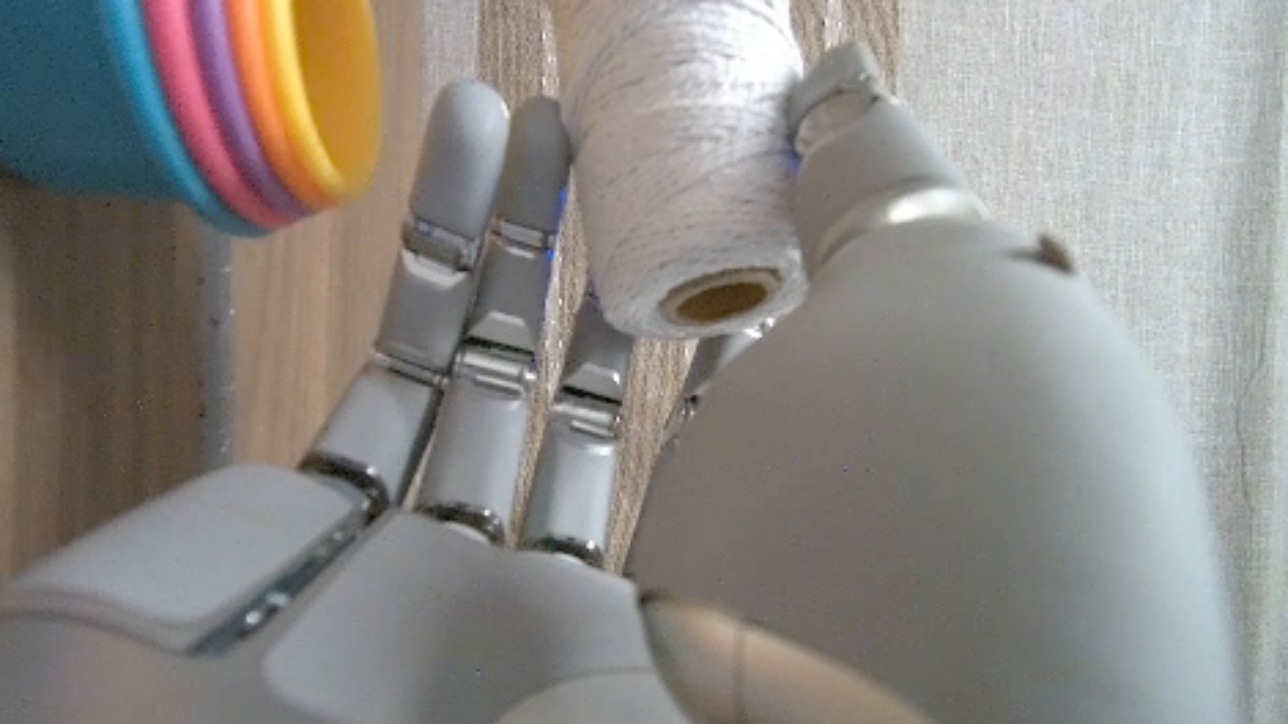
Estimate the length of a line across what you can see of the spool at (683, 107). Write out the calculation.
Actual size ≈ 4.2 cm
Endpoints: (566, 124), (789, 93)
Apparent size = √((789 − 566)² + (124 − 93)²) = 225 px
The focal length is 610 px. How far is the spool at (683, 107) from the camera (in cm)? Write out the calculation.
Distance = focal length × actual size / apparent size = 610 × 4.2 / 225 = 11.4 cm
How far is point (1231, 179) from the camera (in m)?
0.479
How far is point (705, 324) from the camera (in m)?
0.122
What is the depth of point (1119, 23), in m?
0.469
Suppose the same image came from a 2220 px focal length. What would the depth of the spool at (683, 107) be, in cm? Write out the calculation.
Distance = focal length × actual size / apparent size = 2220 × 4.2 / 225 = 41.4 cm
